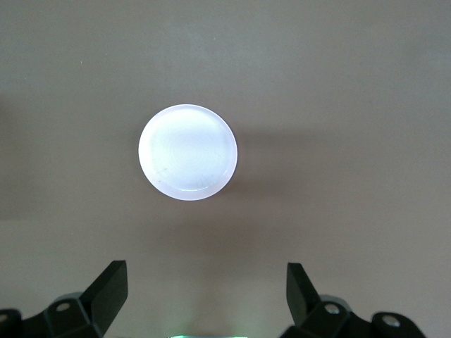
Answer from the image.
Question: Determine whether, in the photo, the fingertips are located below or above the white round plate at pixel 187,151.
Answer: Below.

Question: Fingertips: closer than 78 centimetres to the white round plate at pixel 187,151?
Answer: Yep.

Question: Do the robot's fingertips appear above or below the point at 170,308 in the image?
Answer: Above.

